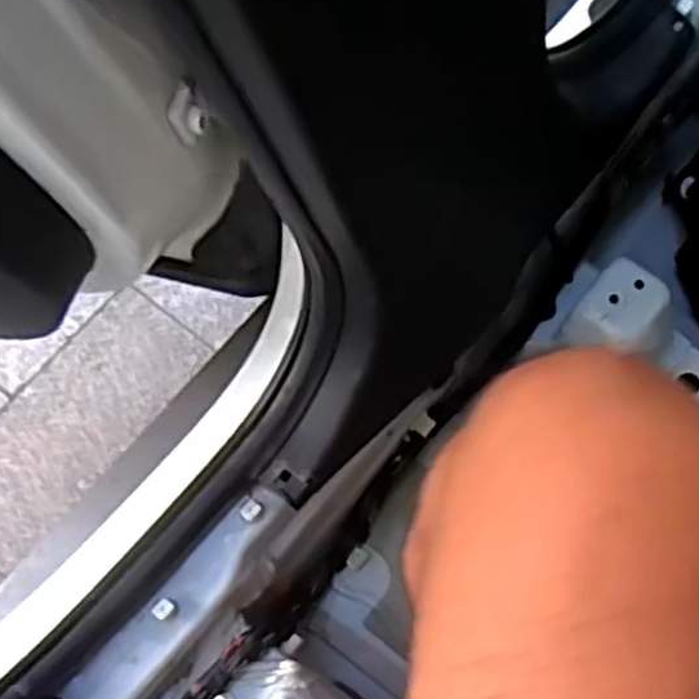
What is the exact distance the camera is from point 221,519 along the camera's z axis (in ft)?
2.196

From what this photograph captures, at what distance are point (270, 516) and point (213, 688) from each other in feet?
0.476

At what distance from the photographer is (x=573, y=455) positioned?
0.249 meters

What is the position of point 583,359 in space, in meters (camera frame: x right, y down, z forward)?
(0.084, 0.004, 0.286)

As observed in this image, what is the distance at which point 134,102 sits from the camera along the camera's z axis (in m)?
0.604

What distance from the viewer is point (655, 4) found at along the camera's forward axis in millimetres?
807

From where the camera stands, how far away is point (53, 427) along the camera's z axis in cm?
114.4

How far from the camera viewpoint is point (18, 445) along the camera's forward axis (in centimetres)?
114.4

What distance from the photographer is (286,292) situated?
2.404 ft

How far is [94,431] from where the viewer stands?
1.133 meters

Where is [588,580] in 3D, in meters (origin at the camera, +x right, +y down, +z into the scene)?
(0.073, 0.070, 0.232)

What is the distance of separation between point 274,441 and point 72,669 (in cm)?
23.3

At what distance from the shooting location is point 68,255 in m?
0.637

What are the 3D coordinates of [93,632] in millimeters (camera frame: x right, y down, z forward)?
(-196, 221, 631)
